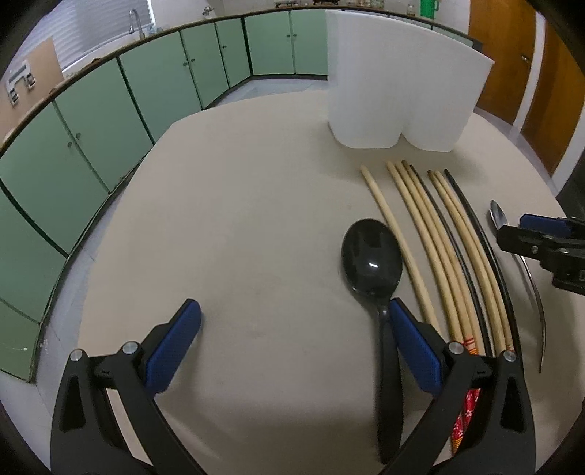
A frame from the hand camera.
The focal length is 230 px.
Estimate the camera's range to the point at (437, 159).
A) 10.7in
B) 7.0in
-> B
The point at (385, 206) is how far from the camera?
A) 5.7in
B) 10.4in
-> A
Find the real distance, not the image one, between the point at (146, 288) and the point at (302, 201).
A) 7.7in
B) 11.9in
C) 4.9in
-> C
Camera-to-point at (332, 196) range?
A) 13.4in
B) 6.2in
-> B
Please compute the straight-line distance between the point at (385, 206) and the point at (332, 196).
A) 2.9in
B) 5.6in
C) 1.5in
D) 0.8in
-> C
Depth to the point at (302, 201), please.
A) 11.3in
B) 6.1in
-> B
